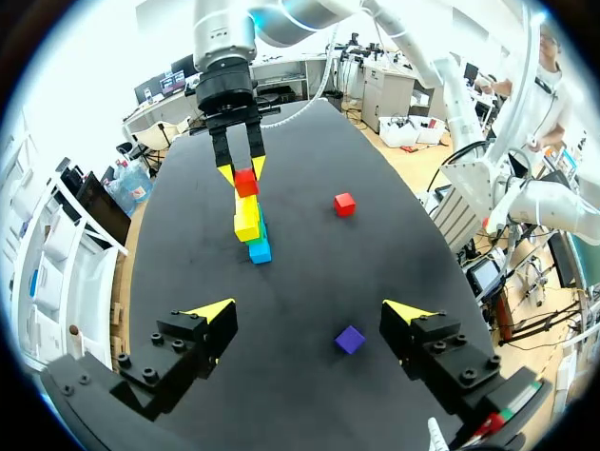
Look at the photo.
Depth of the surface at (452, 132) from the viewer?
Somewhere near 483 millimeters.
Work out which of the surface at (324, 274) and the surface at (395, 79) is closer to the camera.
It looks like the surface at (324, 274) is nearer.
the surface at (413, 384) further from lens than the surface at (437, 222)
No.
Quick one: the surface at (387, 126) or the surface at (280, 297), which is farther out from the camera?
The surface at (387, 126) is the farther one.
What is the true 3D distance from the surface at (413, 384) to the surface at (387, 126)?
~2086 millimeters
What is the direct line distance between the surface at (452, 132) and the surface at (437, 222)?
I get 353 millimeters.
